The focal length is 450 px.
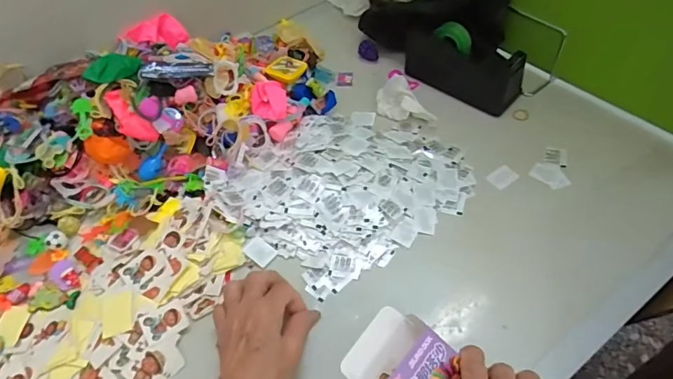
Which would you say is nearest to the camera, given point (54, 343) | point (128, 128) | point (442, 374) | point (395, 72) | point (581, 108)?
point (442, 374)

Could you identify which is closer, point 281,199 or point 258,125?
point 281,199

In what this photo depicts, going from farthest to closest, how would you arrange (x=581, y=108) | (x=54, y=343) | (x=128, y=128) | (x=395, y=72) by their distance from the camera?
(x=395, y=72)
(x=581, y=108)
(x=128, y=128)
(x=54, y=343)

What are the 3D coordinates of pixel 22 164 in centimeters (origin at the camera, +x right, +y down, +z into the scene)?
(-34.8, -2.8, 49.7)

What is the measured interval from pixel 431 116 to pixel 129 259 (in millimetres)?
391

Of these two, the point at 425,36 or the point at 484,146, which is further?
the point at 425,36

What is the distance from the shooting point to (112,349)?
16.42 inches

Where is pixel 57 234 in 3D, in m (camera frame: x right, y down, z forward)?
(-0.306, 0.049, 0.491)

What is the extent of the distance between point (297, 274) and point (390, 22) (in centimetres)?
38.1

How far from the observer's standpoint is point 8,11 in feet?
1.834

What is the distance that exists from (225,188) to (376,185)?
0.567 ft

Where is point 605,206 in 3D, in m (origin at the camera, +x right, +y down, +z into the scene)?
(0.290, 0.019, 0.483)

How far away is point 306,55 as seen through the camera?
2.177 feet

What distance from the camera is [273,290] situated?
40.5cm

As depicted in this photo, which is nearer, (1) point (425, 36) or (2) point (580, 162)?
(2) point (580, 162)

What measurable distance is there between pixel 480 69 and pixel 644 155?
0.208m

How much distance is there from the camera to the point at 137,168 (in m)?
0.552

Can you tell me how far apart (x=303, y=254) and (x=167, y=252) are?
140 millimetres

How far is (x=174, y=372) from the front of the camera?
0.409 m

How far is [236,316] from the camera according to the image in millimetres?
377

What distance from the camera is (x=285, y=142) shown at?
54.7 centimetres

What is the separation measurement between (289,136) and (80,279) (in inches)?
10.83

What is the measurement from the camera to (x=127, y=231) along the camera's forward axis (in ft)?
1.581
